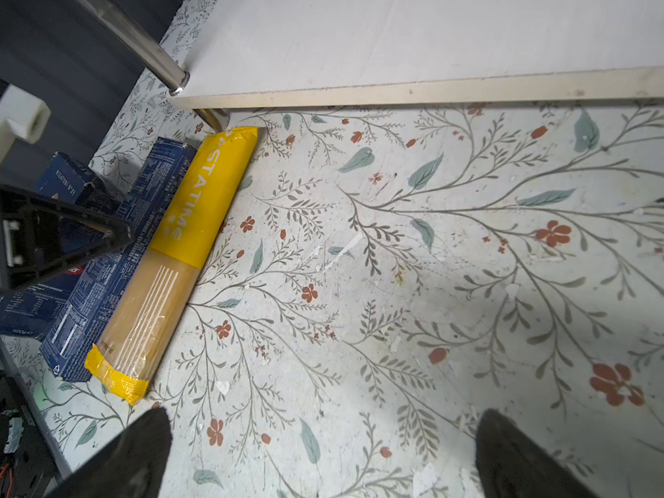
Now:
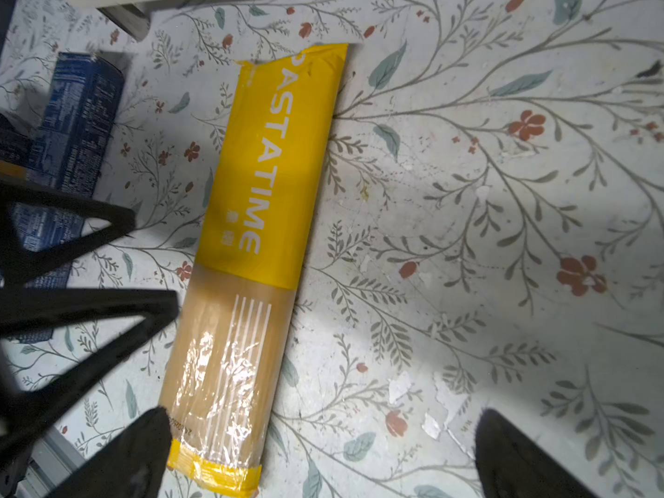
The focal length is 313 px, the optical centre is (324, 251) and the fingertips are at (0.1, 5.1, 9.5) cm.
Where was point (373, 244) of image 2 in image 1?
[404, 326]
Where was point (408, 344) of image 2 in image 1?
[435, 433]
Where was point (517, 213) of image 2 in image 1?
[546, 313]
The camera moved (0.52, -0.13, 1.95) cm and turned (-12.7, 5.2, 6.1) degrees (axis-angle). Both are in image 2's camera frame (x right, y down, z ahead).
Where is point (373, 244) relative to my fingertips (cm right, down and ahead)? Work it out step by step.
Same point in image 1: (404, 326)
Lens distortion: small
With the camera's turn undone = (404, 326) rotated by (12.7, -5.2, -6.1) degrees = (376, 248)
Shift in y = 248 − 244 = 4 px, too small to triangulate
Depth by eye ≈ 19.2 cm
Right of the camera = (x − centre x) × depth ÷ focal length = (373 − 324) × 19.2 ÷ 313 = 3.0 cm
Down from the camera = (y − centre y) × depth ÷ focal length = (244 − 251) × 19.2 ÷ 313 = -0.4 cm
From the fingertips = (right, down, depth) − fingertips = (3.0, -0.4, 19.2) − (0.1, 5.1, 9.5) = (2.9, -5.5, 9.7) cm
Is that point where the fingertips would close? no
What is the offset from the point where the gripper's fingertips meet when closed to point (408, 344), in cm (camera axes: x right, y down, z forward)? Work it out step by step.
Same point in image 1: (435, 433)
Lens distortion: small
With the camera's turn undone = (435, 433) rotated by (12.7, -5.2, -6.1) degrees = (409, 337)
Shift in y = 337 − 344 = -7 px, too small to triangulate
Depth by eye ≈ 17.6 cm
Right of the camera ≈ 4.7 cm
Down from the camera ≈ 4.9 cm
From the fingertips = (right, down, depth) − fingertips = (4.7, 4.9, 17.6) − (0.1, 5.1, 9.5) = (4.6, -0.2, 8.1) cm
Is that point where the fingertips would close? no
